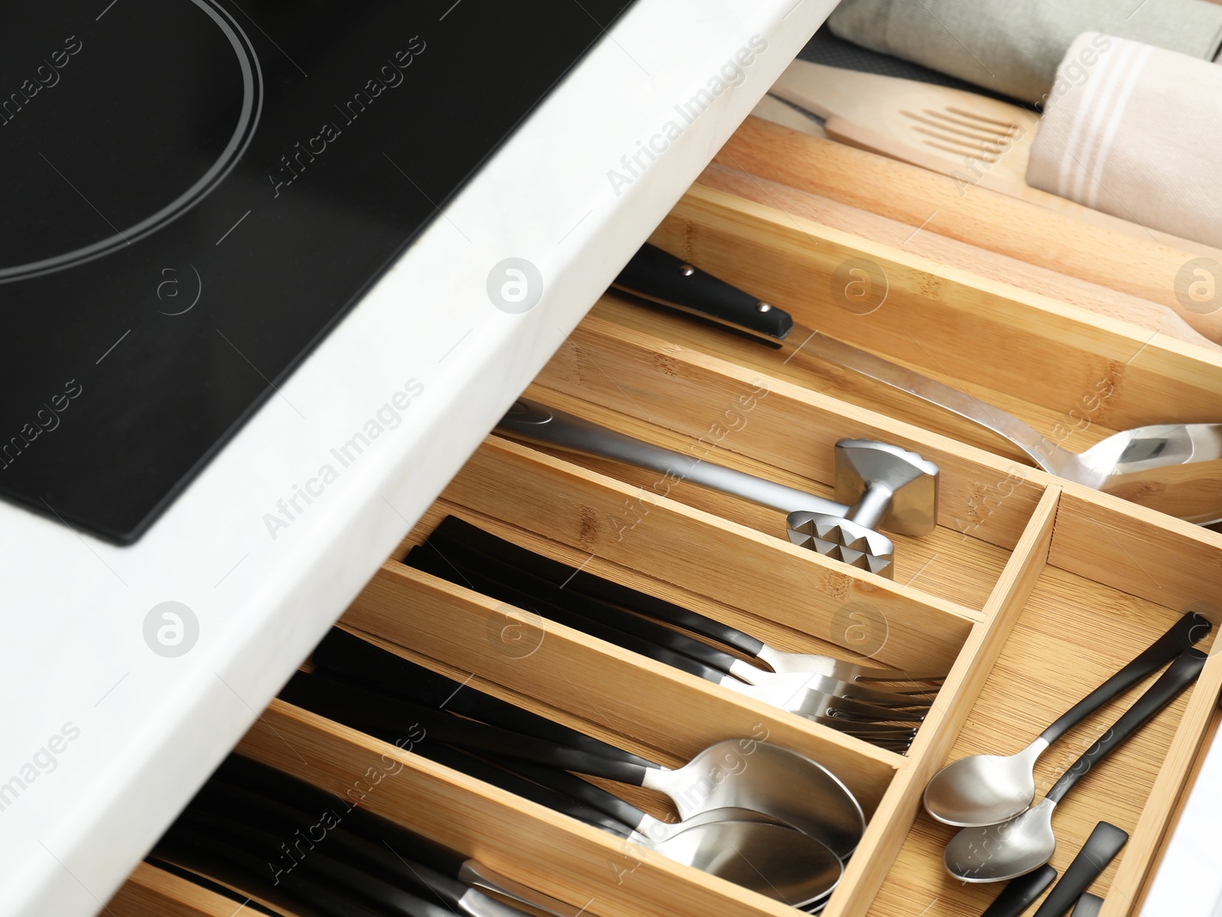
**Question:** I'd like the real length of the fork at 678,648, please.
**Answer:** Approx. 19.3 cm

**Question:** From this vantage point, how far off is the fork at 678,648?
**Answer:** Approx. 57.7 cm

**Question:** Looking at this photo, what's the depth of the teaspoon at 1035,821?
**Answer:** Approx. 53.8 cm

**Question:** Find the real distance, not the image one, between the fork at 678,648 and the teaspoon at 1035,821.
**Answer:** Approx. 13.7 cm

